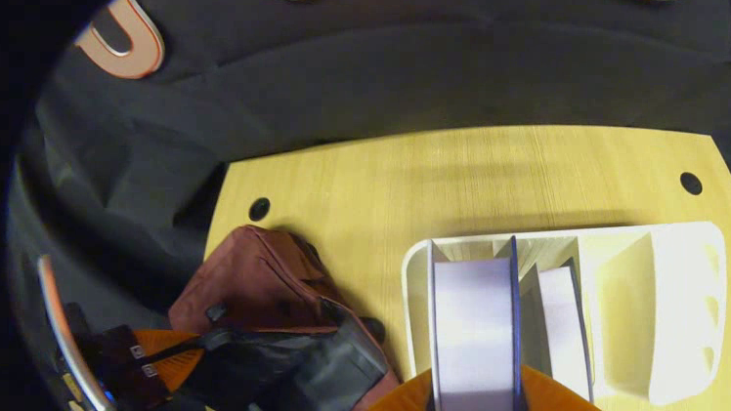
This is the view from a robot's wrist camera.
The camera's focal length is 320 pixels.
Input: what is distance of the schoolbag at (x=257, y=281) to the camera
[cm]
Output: The distance from the camera to the schoolbag at (x=257, y=281) is 42.8 centimeters.
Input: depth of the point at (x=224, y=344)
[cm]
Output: The distance between the lens and the point at (x=224, y=344) is 25.6 centimeters.
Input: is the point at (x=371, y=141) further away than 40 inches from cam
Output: no
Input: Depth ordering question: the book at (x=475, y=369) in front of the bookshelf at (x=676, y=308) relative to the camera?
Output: yes
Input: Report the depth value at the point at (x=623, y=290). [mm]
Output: In this image, the depth of the point at (x=623, y=290) is roughly 257 millimeters.
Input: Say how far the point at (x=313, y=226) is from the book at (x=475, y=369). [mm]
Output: Going straight from the point at (x=313, y=226) to the book at (x=475, y=369) covers 469 millimeters.
